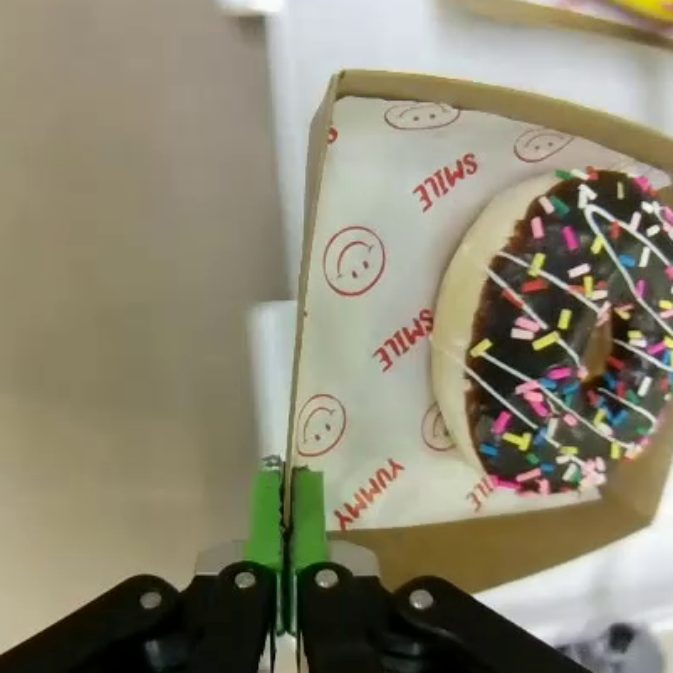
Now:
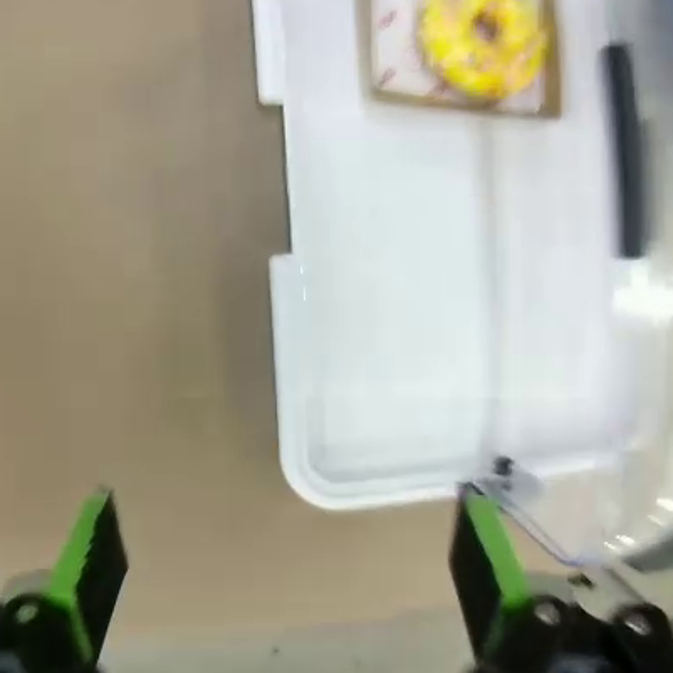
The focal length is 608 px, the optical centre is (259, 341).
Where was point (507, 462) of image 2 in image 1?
[619, 631]
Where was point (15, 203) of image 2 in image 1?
out of view
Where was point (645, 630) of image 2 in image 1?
on the gripper
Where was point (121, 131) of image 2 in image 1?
[9, 86]
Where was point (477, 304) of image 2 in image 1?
hidden
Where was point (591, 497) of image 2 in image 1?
out of view
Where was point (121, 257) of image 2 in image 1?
[22, 293]
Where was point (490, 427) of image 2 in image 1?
[604, 557]
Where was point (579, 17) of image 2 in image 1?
out of view
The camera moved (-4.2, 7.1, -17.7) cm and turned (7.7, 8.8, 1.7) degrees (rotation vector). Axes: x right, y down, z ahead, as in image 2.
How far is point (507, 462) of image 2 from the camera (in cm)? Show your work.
In image 1: (619, 631)
Lens distortion: too large to triangulate
Estimated depth ≈ 40.0 cm
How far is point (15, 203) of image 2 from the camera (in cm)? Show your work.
In image 1: out of view, so can't triangulate
Estimated depth ≈ 38.9 cm
